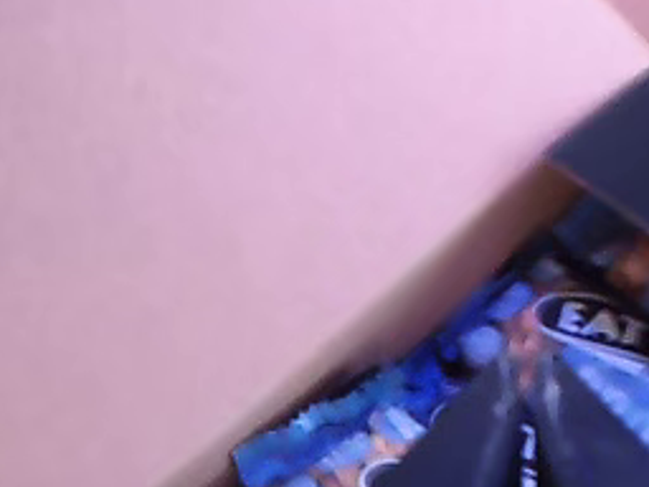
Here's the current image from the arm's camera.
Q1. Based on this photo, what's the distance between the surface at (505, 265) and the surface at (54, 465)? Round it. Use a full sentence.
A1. The segment joining the surface at (505, 265) and the surface at (54, 465) has a length of 0.12 metres.

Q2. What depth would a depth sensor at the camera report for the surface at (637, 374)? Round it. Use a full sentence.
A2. In this image, the depth of the surface at (637, 374) is roughly 0.25 metres.

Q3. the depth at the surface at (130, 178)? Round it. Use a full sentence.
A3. The distance from the camera to the surface at (130, 178) is 0.26 metres.

